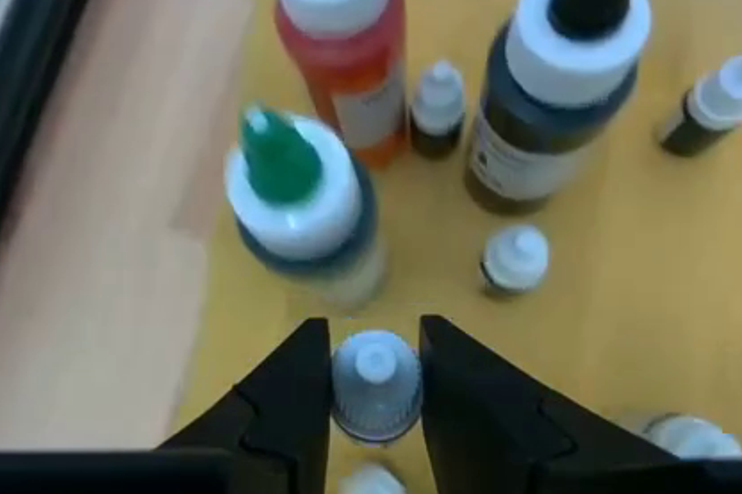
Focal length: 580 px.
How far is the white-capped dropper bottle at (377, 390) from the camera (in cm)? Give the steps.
Real span ≈ 1.8 cm
Edges: (377, 330), (377, 443)
Span in pixels = 443 - 330 = 113 px
Distance = focal length × real span / span in pixels = 580 × 1.8 / 113 = 9.2 cm
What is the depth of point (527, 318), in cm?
19.7
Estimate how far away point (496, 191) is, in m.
0.186
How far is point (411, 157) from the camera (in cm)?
21.6
